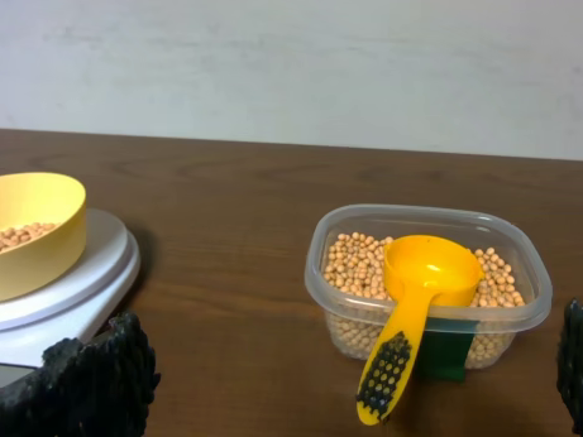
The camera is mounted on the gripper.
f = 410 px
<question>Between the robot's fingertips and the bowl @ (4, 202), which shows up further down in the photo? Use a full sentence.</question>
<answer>The robot's fingertips are further down in the photo.</answer>
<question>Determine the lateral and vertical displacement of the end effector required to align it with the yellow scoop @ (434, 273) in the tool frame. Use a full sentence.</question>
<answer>The in-plane displacement from the gripper axis to the yellow scoop @ (434, 273) amounts to 0.060 m to the right and 0.088 m down.</answer>
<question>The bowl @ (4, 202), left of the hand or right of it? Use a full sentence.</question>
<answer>In the photo, the bowl @ (4, 202) is found to the left of the gripper.</answer>
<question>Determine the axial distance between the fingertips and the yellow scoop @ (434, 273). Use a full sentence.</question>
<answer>Projected onto the approach axis, the distance from the fingertips to the yellow scoop @ (434, 273) comes to 0.168 m.</answer>
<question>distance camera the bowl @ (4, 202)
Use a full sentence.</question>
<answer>The bowl @ (4, 202) sits 0.330 m from the camera.</answer>
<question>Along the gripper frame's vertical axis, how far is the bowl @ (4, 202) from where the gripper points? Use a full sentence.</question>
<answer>In the gripper's frame, the vertical correction needed to align with the bowl @ (4, 202) is 0.062 m down.</answer>
